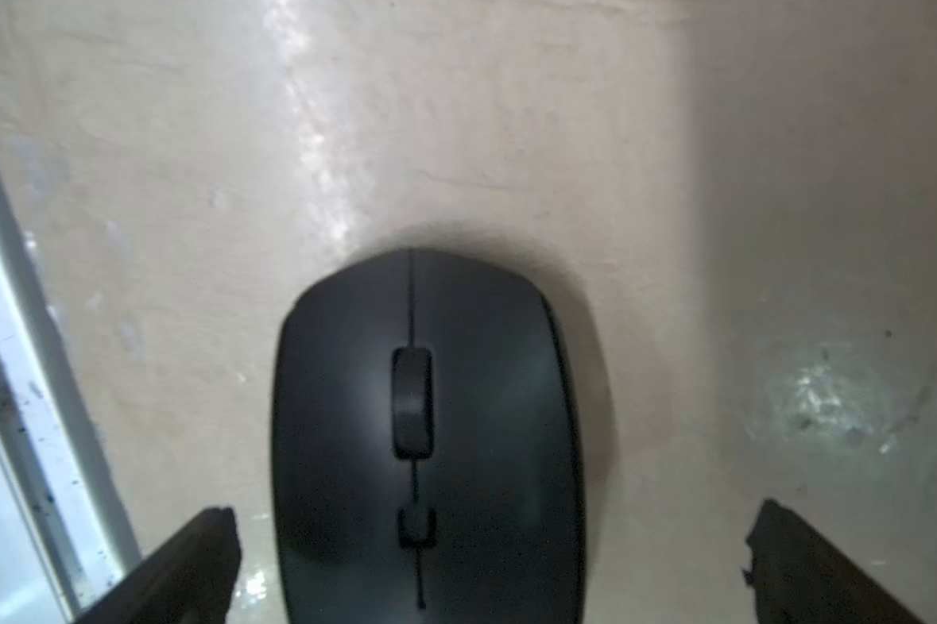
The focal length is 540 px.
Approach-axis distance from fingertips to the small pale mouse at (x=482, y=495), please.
I'd need a view that shows the small pale mouse, and this one doesn't.

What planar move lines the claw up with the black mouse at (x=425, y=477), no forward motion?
Move 0.5 inches to the left and 0.4 inches up.

